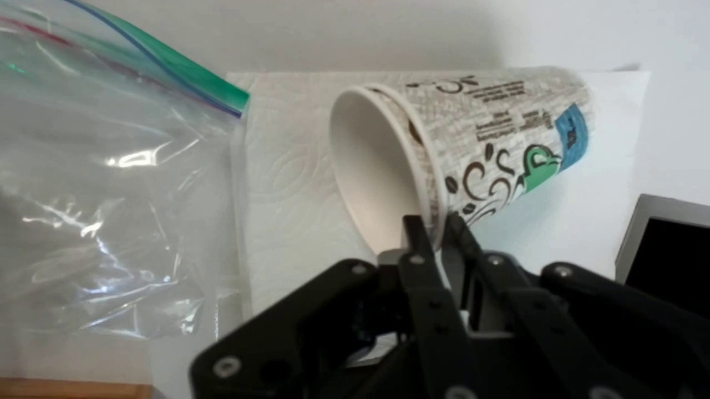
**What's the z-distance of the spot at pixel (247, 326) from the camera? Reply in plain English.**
The spot at pixel (247, 326) appears at a camera distance of 0.096 metres.

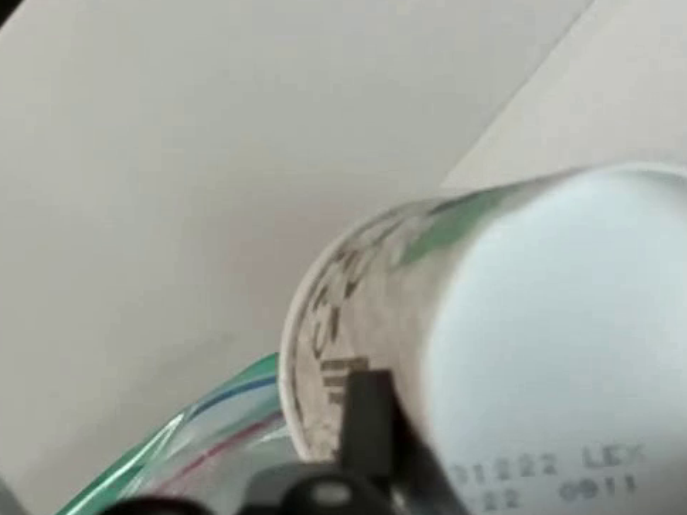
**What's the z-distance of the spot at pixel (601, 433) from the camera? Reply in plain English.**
The spot at pixel (601, 433) appears at a camera distance of 0.139 metres.

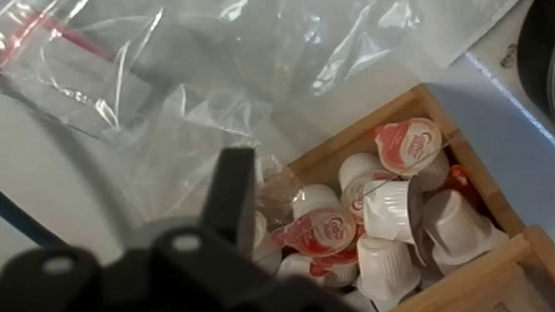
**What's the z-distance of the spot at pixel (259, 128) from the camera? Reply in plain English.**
The spot at pixel (259, 128) appears at a camera distance of 0.395 metres.

